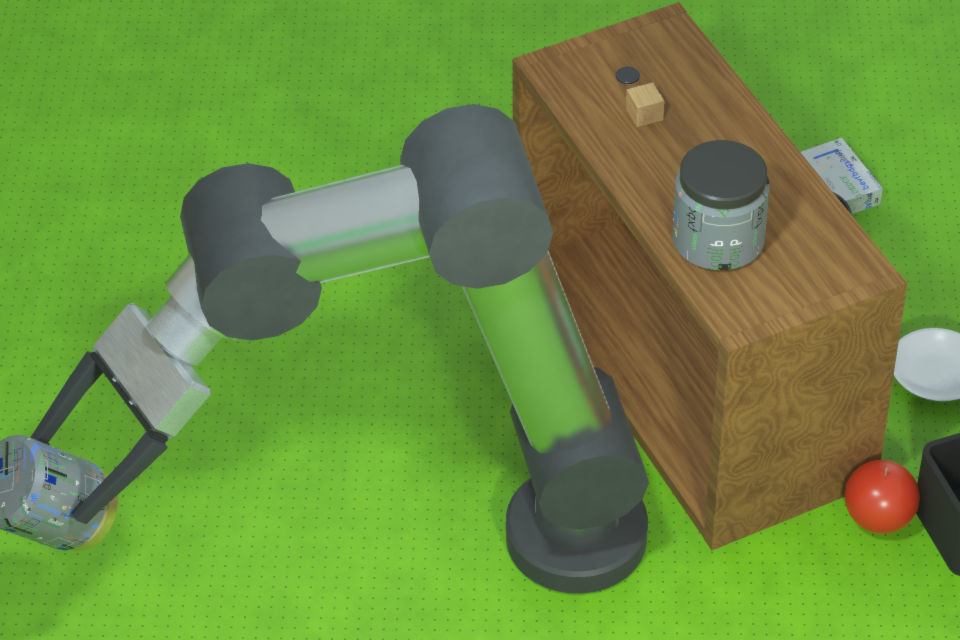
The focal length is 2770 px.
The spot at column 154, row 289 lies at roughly 3.02 m from the camera.
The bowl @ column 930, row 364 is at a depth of 2.93 m.
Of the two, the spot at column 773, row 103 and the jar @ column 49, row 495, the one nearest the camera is the jar @ column 49, row 495.
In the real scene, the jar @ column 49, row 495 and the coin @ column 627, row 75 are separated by 0.74 m, point to point.
